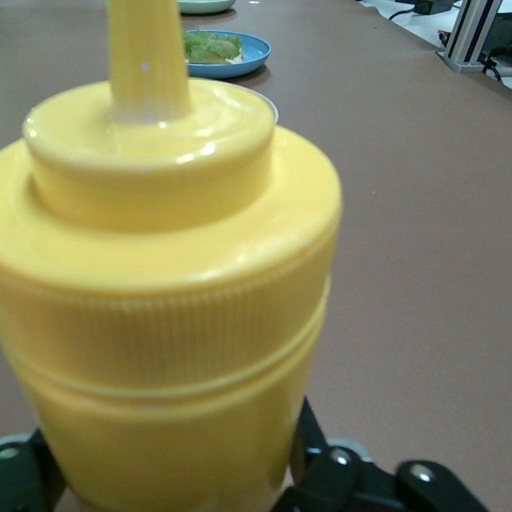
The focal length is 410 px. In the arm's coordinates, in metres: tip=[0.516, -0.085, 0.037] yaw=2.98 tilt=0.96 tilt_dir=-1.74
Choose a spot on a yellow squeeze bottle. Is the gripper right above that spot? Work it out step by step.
Yellow squeeze bottle: at (148, 239)
Where the gripper would land: (193, 455)
Offset right in the image: about -0.001 m
Offset up in the image: about -0.029 m, after correcting for the viewing angle (in raw pixels, the point is above the landing spot)
Image right, in the arm's axes = (cos(yaw), sin(yaw)) = (cos(2.98), sin(2.98)) = (-0.987, 0.161)
Image up, in the arm's axes = (-sin(yaw), cos(yaw)) = (-0.161, -0.987)
Move = offset right * image right + offset up * image up = -0.001 * (-0.987, 0.161) + (-0.029) * (-0.161, -0.987) = (0.006, 0.028) m
Target = tip + move = (0.516, -0.085) + (0.006, 0.028) = (0.522, -0.057) m
Length of the move = sqrt(0.006^2 + 0.028^2) = 0.029 m
Lined up (within 0.02 m)? 0.029 >= 0.02, so no
